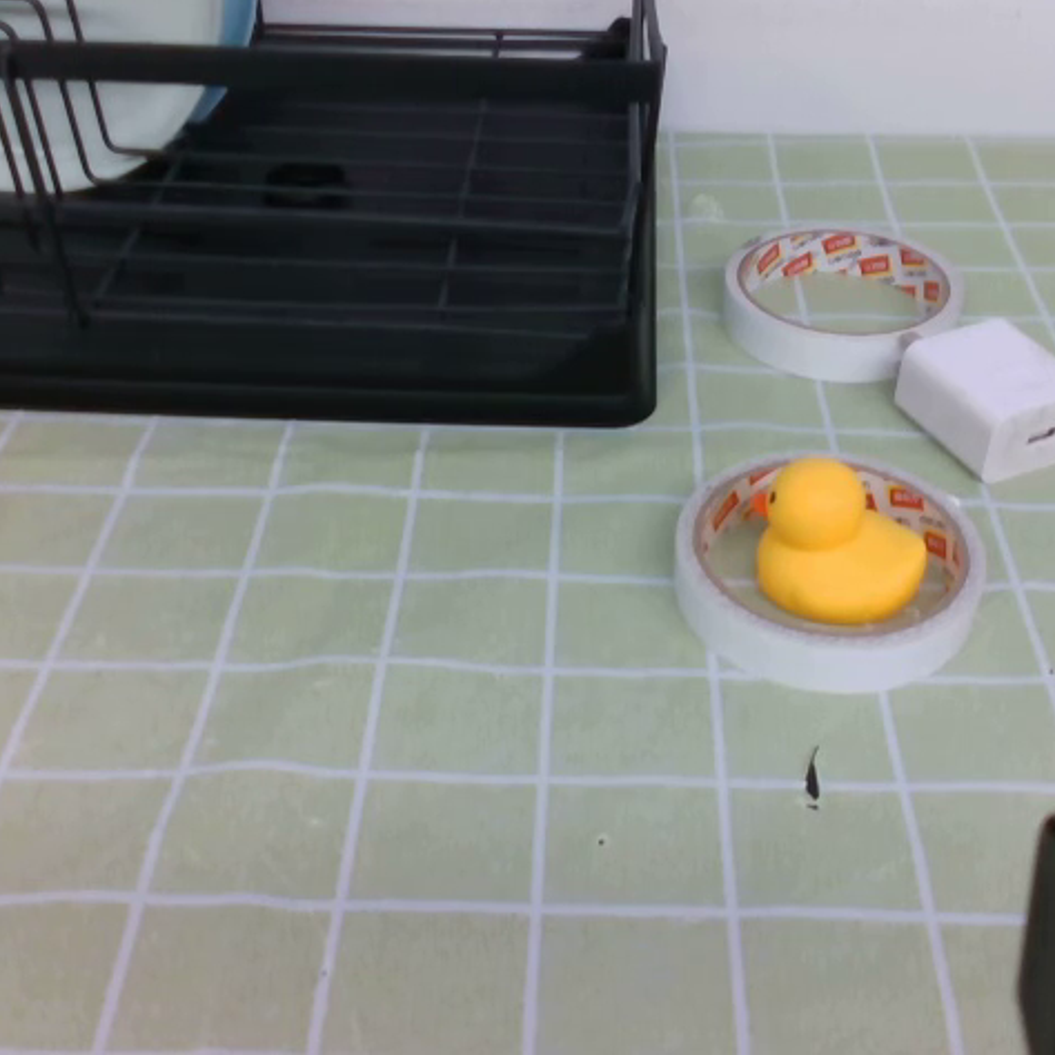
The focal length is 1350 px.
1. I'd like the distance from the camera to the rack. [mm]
528
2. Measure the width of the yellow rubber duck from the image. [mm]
52
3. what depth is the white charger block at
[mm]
457
